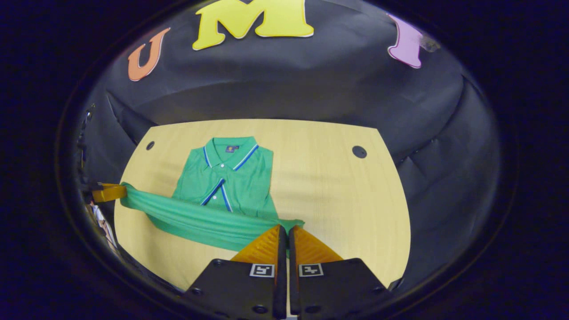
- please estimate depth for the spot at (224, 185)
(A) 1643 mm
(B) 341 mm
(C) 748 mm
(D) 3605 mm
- (B) 341 mm
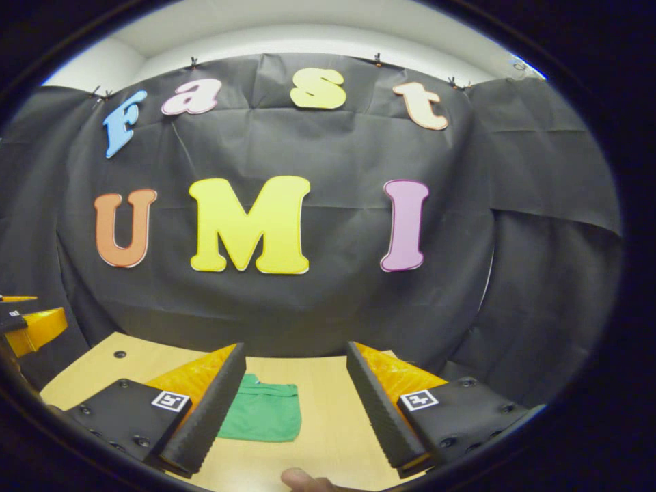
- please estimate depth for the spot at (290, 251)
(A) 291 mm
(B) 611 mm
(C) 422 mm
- (B) 611 mm
